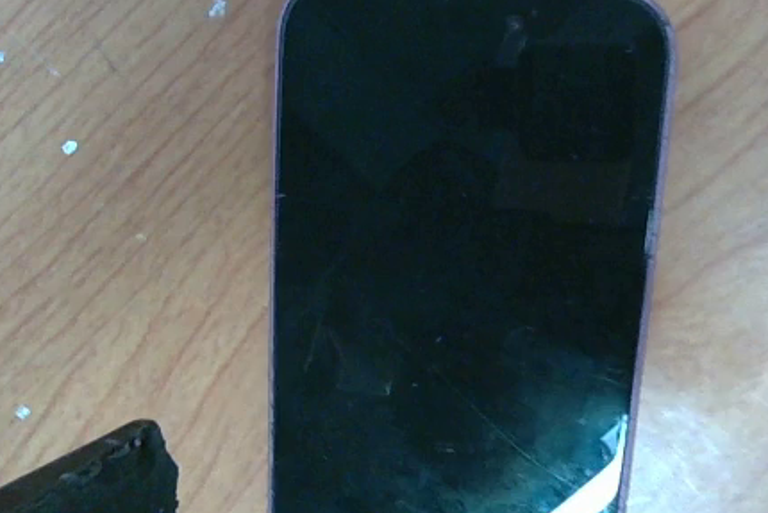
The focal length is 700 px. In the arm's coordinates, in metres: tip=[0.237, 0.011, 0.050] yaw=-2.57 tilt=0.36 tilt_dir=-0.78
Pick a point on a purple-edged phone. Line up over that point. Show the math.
Purple-edged phone: at (463, 315)
Spot straight below the gripper: (516, 367)
Gap right in the picture ≈ -0.010 m
Gap up in the picture ≈ 0.010 m
Picture right, in the arm's axes = (cos(yaw), sin(yaw)) = (cos(-2.57), sin(-2.57)) = (-0.841, -0.541)
Picture up, in the arm's axes = (-sin(yaw), cos(yaw)) = (0.541, -0.841)
Move = gap right * picture right + gap up * picture up = -0.010 * (-0.841, -0.541) + 0.010 * (0.541, -0.841) = (0.014, -0.003) m
New position = tip + move = (0.237, 0.011) + (0.014, -0.003) = (0.251, 0.008) m
Distance to move = sqrt(0.014^2 + (-0.003)^2) = 0.014 m
Lined up before the move (within 0.02 m)? 0.014 < 0.02, so yes
